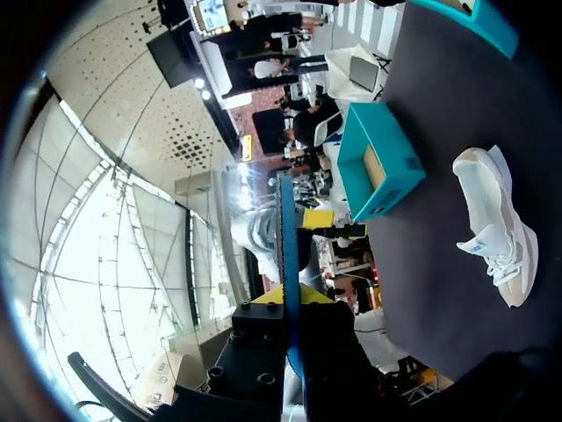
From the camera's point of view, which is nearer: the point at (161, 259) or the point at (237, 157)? the point at (161, 259)
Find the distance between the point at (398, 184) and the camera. 0.44 m
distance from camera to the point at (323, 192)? 4.98 m
